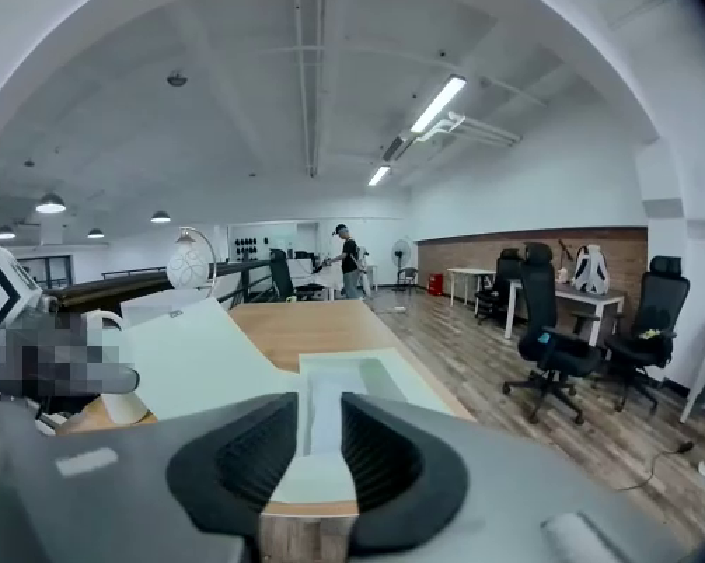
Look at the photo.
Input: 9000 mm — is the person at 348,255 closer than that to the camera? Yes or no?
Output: Yes.
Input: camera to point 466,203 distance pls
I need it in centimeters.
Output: 419.8
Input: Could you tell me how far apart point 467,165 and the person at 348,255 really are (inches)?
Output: 124.0
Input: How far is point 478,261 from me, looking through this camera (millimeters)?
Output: 4167
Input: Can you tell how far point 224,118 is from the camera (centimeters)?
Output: 274.9
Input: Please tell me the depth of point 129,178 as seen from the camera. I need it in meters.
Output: 3.390
